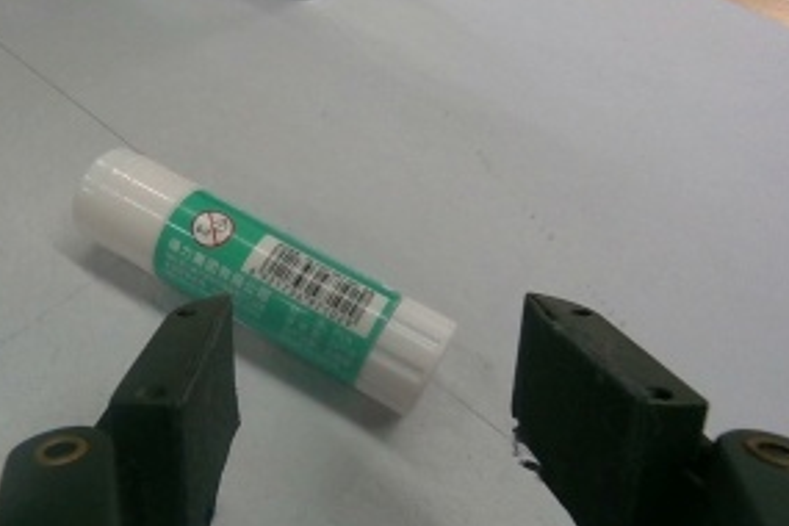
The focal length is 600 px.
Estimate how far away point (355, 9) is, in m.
0.255
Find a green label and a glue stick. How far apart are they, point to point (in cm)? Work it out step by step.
Green label: at (308, 300), depth ≈ 13.6 cm
Glue stick: at (366, 333), depth ≈ 13.3 cm
Difference across the image ≈ 1.5 cm
Depth difference = 13.6 − 13.3 = 0.3 cm
Distance = √(difference across the image² + depth difference²) = √(1.5² + 0.3²) = 1.5 cm
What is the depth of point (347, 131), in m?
0.208
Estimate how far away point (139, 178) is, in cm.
14.8
